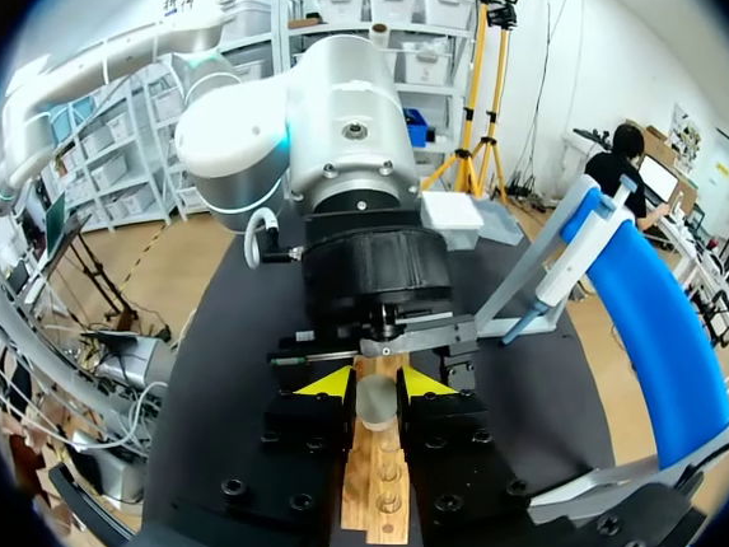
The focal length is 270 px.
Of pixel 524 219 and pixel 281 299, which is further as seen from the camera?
pixel 524 219

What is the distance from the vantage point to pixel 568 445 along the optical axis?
0.23 metres

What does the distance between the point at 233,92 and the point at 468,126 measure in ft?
5.32

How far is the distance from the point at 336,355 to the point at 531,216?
2.40 metres

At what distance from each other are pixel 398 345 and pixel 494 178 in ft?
8.23

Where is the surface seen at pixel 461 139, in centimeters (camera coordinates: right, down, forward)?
(61.8, -87.2, 150.5)

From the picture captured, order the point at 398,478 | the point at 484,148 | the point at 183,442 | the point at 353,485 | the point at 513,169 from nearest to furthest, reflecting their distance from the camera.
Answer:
the point at 398,478, the point at 353,485, the point at 183,442, the point at 484,148, the point at 513,169

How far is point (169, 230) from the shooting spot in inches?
78.24

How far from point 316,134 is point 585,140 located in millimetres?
2280

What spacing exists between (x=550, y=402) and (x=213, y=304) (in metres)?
0.58

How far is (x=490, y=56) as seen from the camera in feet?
4.63

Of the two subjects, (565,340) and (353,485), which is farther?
(565,340)

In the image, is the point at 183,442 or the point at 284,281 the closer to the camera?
the point at 183,442

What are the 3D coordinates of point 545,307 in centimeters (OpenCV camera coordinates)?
(17.8, 3.4, 22.1)

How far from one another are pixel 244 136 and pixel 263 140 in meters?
0.02

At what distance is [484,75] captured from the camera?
1538 millimetres

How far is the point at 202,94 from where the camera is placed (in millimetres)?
257

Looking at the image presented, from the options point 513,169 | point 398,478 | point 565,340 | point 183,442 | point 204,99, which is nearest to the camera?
point 204,99

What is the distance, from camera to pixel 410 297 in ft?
0.31

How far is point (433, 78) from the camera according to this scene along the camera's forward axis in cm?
128.3

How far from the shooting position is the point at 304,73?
0.588 feet

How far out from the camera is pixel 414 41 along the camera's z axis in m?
1.10

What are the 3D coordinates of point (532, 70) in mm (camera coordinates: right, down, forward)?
(1387, -1718, 1430)
